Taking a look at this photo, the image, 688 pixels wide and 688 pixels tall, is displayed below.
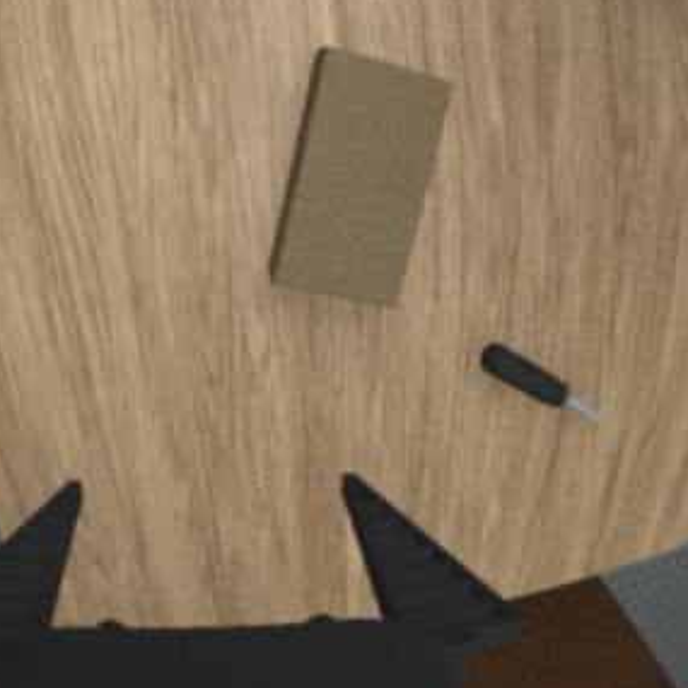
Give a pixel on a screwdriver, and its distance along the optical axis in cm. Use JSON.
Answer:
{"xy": [532, 380], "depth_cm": 28.5}

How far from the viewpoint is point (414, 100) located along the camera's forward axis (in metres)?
0.216

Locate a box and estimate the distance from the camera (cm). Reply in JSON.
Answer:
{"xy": [358, 177], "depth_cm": 22.2}

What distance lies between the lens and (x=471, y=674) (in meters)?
0.679

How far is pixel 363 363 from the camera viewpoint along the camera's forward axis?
27.8 centimetres

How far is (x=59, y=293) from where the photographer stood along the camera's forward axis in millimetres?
233

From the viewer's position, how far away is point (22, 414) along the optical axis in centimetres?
24.9

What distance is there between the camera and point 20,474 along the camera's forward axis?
260 millimetres

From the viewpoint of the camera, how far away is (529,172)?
26.1cm
